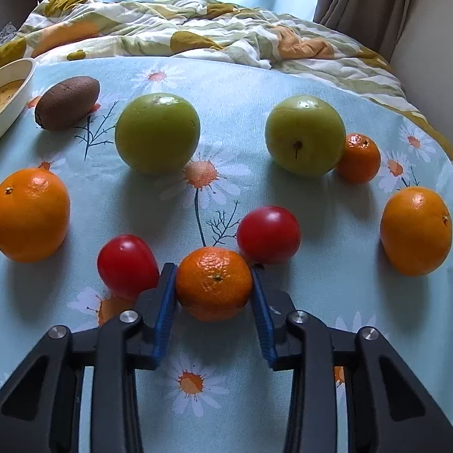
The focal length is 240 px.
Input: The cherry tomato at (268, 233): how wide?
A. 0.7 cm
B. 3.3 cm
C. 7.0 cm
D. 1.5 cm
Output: B.
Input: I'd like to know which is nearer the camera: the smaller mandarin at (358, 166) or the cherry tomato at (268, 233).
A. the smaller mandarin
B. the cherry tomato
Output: B.
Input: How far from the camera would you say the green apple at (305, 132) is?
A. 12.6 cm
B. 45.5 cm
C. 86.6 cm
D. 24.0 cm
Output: A.
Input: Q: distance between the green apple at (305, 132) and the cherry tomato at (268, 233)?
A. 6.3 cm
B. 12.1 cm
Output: A.
